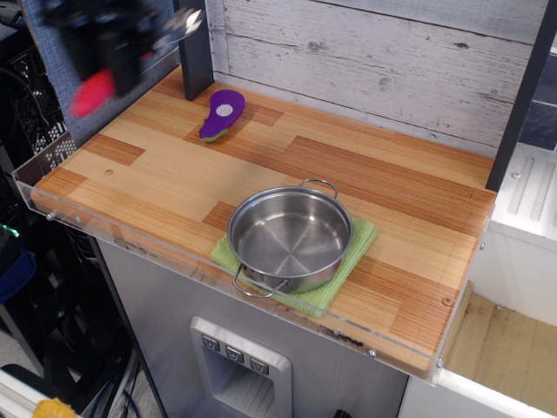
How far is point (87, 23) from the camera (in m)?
0.358
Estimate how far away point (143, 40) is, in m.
0.342
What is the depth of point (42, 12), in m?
0.368
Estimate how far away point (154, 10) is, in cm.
33.2
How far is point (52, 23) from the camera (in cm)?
36.8
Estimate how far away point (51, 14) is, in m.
0.366
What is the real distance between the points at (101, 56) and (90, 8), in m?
0.058
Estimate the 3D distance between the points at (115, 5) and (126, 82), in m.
0.051
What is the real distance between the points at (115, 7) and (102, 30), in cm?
2.3
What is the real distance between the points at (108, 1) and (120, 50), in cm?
3.1
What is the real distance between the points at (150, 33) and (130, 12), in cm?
1.7
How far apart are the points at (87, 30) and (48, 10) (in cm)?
3.7
